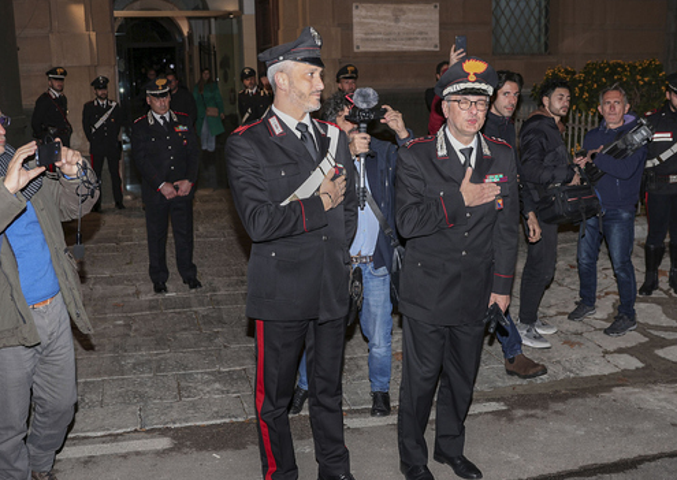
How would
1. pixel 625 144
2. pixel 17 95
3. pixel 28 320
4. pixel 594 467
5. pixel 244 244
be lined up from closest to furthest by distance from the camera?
pixel 28 320, pixel 594 467, pixel 625 144, pixel 244 244, pixel 17 95

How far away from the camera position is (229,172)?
397 centimetres

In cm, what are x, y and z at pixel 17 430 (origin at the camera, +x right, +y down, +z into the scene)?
(-167, 99, 410)

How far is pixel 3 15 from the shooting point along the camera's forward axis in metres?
13.0

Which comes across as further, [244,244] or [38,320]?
[244,244]

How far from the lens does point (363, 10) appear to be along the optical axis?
15.2m

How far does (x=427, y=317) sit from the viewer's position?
422 centimetres

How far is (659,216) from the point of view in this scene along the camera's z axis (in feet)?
25.1

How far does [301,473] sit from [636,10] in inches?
595

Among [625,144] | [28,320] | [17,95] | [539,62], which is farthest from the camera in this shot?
[539,62]

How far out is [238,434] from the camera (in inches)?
207

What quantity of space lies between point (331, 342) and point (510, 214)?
50.5 inches

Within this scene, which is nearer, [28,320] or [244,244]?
[28,320]

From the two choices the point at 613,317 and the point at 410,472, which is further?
the point at 613,317

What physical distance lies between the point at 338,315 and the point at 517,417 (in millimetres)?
1991

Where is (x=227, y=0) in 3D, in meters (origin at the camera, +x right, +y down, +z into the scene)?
(-3.39, -7.35, 23.48)

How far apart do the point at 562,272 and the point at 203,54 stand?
67.6 feet

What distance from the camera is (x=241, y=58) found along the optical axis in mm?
22770

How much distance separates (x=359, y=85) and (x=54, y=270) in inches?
456

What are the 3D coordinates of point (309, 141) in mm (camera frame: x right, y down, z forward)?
(-149, -518, 4016)

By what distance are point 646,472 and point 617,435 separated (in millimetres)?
499

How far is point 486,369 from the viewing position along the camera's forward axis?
6.26 metres

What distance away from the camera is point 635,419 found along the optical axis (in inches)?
208
